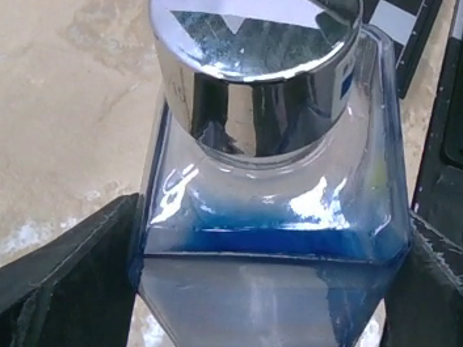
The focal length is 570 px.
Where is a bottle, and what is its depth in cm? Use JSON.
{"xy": [274, 241], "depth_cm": 10.0}
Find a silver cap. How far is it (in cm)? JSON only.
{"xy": [255, 1], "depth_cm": 8.7}
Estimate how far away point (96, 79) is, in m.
0.418
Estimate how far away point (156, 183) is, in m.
0.107
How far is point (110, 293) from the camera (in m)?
0.119
